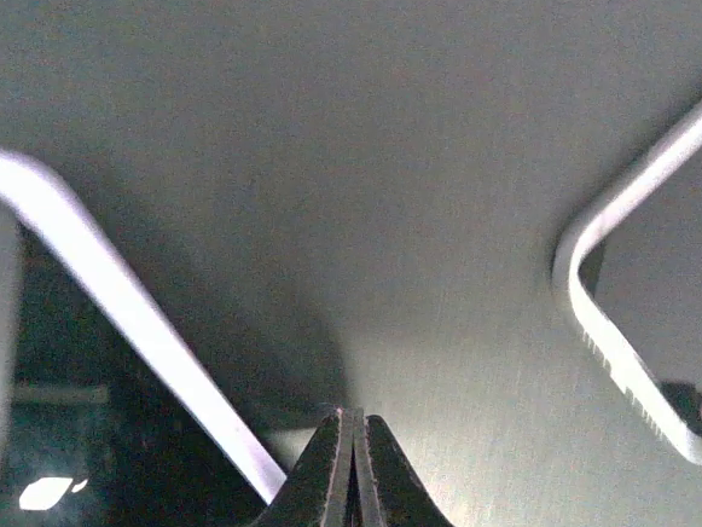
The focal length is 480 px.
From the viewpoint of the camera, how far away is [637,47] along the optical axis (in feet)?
0.341

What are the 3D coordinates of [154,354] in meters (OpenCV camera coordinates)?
(-0.037, 0.017, 0.089)

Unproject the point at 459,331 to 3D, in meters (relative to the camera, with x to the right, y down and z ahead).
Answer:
(0.024, 0.015, 0.106)

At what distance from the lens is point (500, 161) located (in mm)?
102

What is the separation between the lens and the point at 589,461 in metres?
0.118

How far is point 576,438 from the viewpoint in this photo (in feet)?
0.381

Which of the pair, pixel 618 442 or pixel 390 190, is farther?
pixel 618 442

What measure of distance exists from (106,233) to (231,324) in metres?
0.029

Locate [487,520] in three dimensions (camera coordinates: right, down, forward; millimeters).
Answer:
(34, 63, 114)

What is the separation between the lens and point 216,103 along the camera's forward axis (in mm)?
89

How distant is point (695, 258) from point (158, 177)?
0.120 metres

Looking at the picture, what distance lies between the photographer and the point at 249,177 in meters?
0.092

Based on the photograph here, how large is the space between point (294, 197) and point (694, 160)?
0.091m

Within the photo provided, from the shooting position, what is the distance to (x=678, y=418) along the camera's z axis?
12.1 cm

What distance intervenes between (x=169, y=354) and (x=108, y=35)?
58 mm

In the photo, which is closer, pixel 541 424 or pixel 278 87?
pixel 278 87

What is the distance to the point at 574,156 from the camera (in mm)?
104

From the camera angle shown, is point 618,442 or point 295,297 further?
point 618,442

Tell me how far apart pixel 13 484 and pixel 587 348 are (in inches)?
4.87

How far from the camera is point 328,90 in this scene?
0.303 ft
